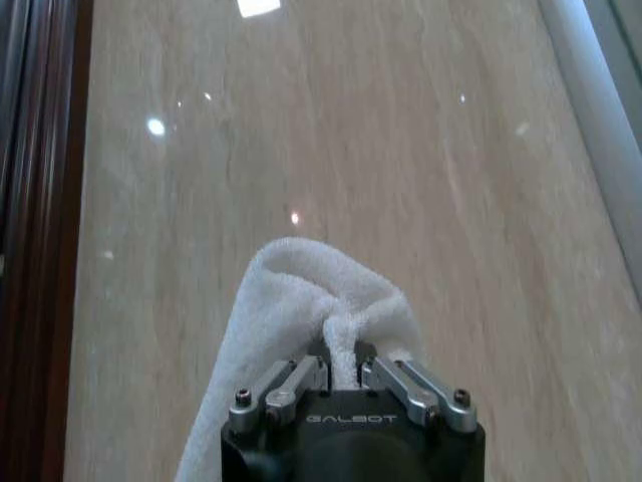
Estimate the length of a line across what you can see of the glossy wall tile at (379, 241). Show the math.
Real span ≈ 50.4 cm
Edge pixels: (80, 241), (616, 241)
Apparent span = 616 − 80 = 536 px
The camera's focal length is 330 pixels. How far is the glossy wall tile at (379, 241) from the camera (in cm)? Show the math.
Depth = focal length × real span ÷ apparent span = 330 × 50.4 ÷ 536 = 31.0 cm
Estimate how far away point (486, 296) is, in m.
0.29
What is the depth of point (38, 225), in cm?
29.4
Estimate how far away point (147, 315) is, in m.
0.29
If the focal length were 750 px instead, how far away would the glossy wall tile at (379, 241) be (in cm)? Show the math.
Depth = focal length × real span ÷ apparent span = 750 × 50.4 ÷ 536 = 70.5 cm
